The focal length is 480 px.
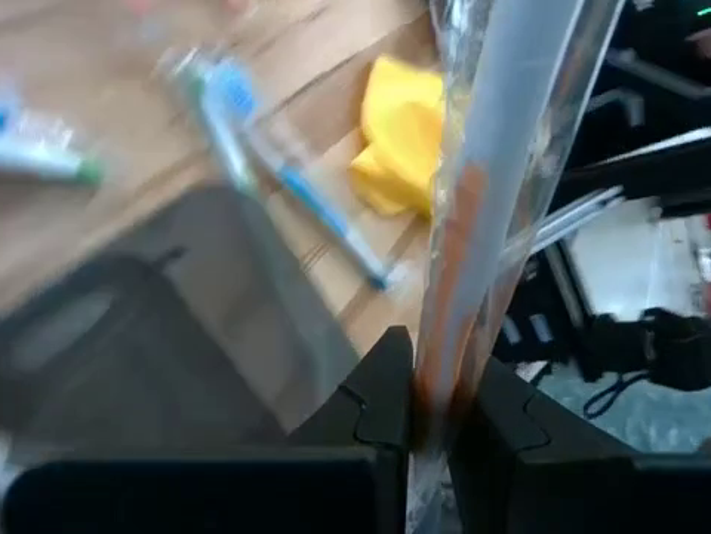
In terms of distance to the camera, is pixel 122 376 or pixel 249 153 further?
pixel 249 153

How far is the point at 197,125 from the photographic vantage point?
0.257 metres

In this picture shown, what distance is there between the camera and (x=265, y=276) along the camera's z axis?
278 mm

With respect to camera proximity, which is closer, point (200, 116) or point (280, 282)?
point (200, 116)

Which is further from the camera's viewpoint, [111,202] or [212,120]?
[212,120]

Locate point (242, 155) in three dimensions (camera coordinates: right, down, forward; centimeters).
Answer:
(-6.4, -6.3, 27.4)

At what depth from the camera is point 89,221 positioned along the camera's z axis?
0.212m

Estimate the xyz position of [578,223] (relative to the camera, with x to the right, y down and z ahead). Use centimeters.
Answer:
(22.7, -4.5, 47.9)

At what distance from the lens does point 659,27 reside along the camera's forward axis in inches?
16.29

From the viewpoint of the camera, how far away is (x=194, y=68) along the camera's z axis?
0.258 metres

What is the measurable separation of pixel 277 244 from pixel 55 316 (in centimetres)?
12.2

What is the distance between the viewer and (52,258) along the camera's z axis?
0.657 ft

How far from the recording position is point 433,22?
1.502ft

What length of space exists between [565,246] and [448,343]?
557mm

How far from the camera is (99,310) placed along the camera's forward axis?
8.30 inches

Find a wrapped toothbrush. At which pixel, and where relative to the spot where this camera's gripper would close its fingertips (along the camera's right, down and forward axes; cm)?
[480,177], offset (0.2, -3.2, -4.6)

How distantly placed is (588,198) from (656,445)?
5.822 ft

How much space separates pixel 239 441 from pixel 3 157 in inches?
6.49
